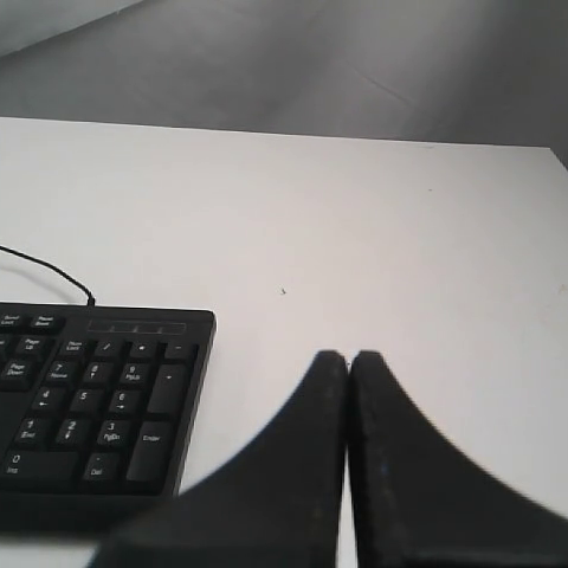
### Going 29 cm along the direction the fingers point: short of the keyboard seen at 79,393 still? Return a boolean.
false

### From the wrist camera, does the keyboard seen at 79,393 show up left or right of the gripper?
For the keyboard seen at 79,393, it's left.

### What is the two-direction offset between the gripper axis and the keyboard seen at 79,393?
Move 13.6 cm to the left and 9.9 cm down.

